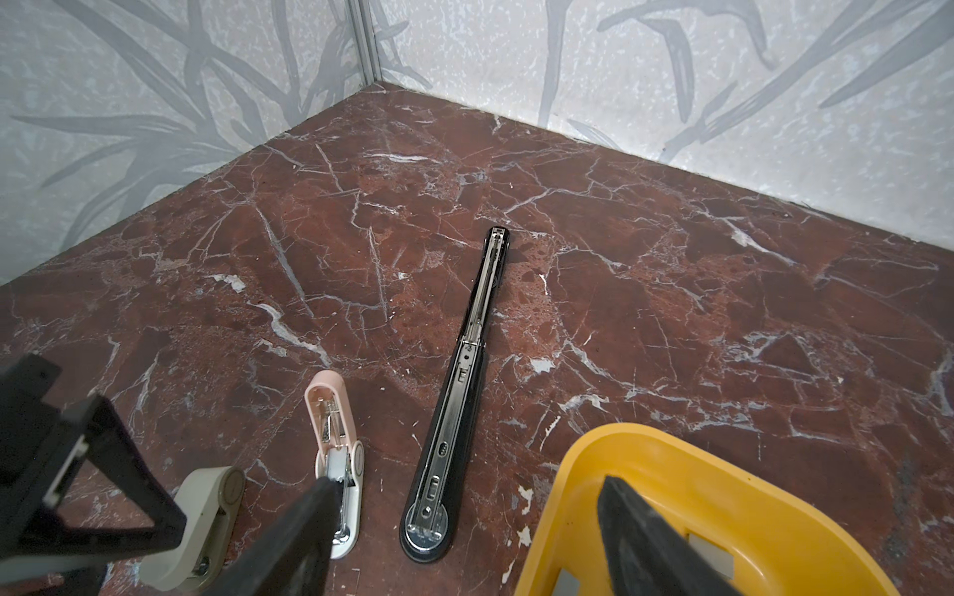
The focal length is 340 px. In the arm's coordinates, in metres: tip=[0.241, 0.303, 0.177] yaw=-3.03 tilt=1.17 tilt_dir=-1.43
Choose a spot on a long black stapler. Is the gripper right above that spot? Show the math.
Long black stapler: at (454, 412)
Spot straight below the gripper: (474, 555)
Gap right in the picture ≈ -0.012 m
Gap up in the picture ≈ 0.080 m
Picture right, in the arm's axes = (cos(yaw), sin(yaw)) = (cos(-3.03), sin(-3.03)) = (-0.994, -0.111)
Picture up, in the arm's axes = (-sin(yaw), cos(yaw)) = (0.111, -0.994)
Move = gap right × picture right + gap up × picture up = -0.012 × (-0.994, -0.111) + 0.080 × (0.111, -0.994) = (0.021, -0.078) m
Goal = tip + move = (0.241, 0.303) + (0.021, -0.078) = (0.262, 0.225) m
Distance to move = √(0.021² + (-0.078)²) = 0.081 m
Lined up (within 0.02 m)? 0.081 ≥ 0.02, so no
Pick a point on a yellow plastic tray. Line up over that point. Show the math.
Yellow plastic tray: at (668, 442)
Spot straight below the gripper: (474, 555)
Gap right in the picture ≈ 0.117 m
Gap up in the picture ≈ 0.045 m
Picture right, in the arm's axes = (cos(yaw), sin(yaw)) = (cos(-3.03), sin(-3.03)) = (-0.994, -0.111)
Picture up, in the arm's axes = (-sin(yaw), cos(yaw)) = (0.111, -0.994)
Move = gap right × picture right + gap up × picture up = 0.117 × (-0.994, -0.111) + 0.045 × (0.111, -0.994) = (-0.111, -0.058) m
Goal = tip + move = (0.241, 0.303) + (-0.111, -0.058) = (0.130, 0.245) m
Distance to move = √((-0.111)² + (-0.058)²) = 0.125 m
Lined up before moving (within 0.02 m)? 0.125 ≥ 0.02, so no
